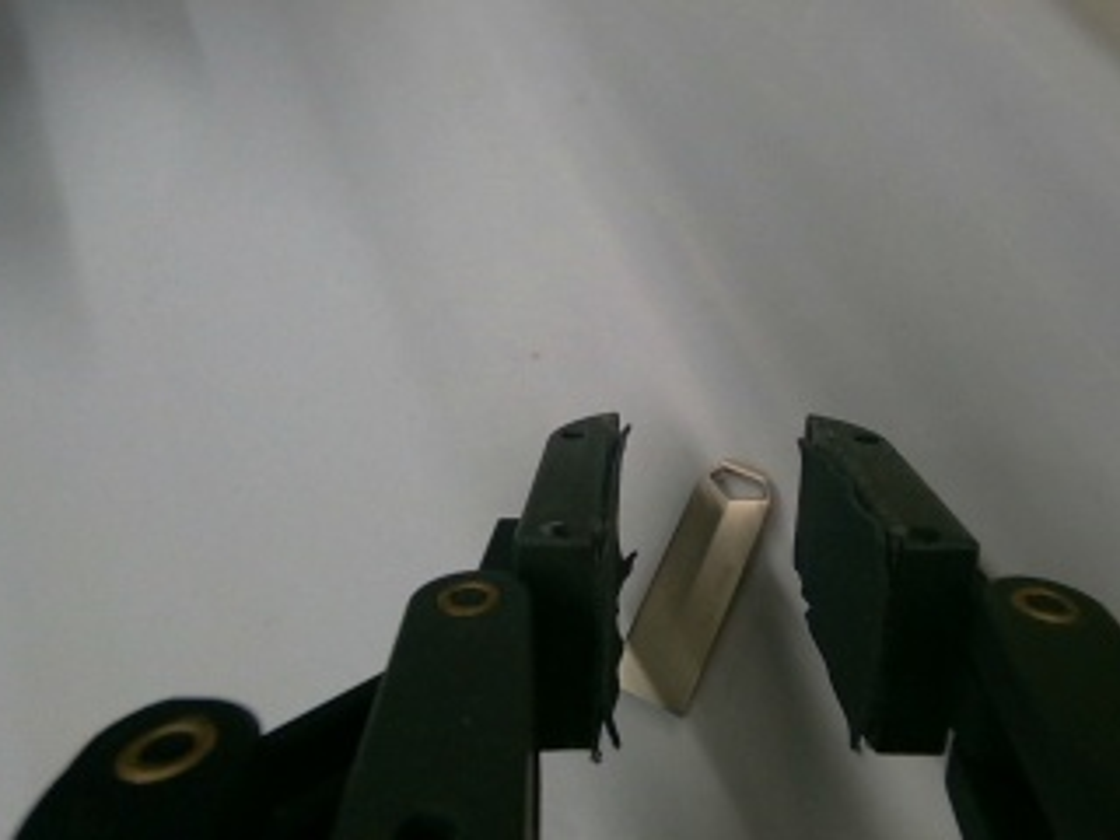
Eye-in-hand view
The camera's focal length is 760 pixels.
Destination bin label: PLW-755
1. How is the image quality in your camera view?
The image is rather dim and slightly soft.
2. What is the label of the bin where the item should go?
The destination bin is labelled PLW-755.
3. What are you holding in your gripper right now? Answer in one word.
Nothing
4. Let me know whether the small flat silver metal stick at (698,586) exceeds 2.2 cm in width. (yes/no)
No.
5. What is the longest measurement of the small flat silver metal stick at (698,586)? Roughly is fine.
Roughly 4 cm.
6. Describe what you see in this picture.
A small, flat metallic object with a loop at one end lies on a whitish surface between two dark gripper fingers.
